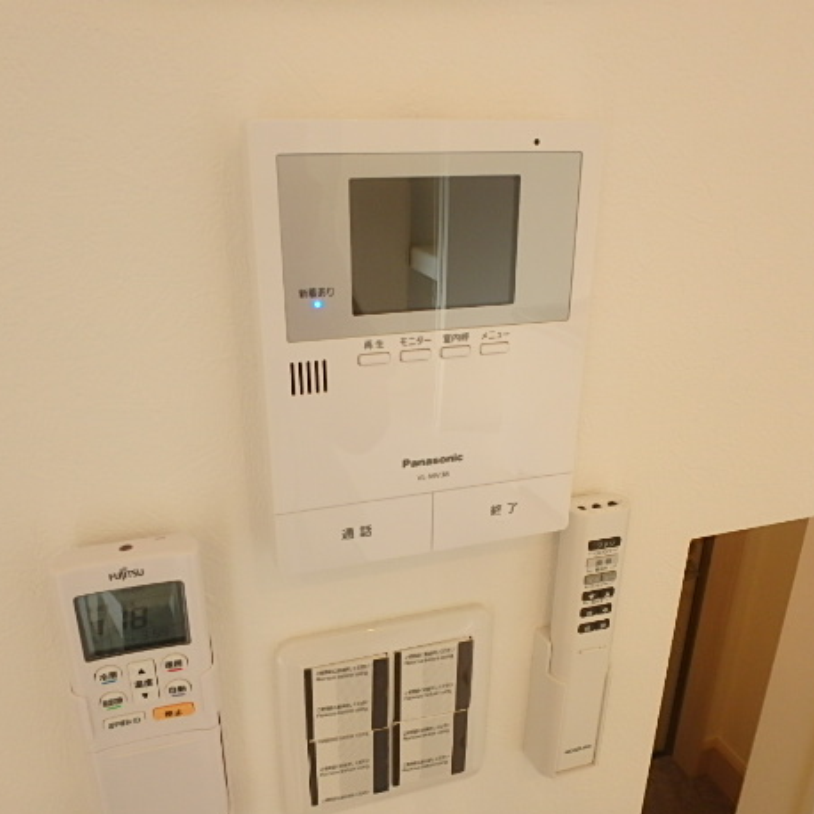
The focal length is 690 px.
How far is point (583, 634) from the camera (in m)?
0.368
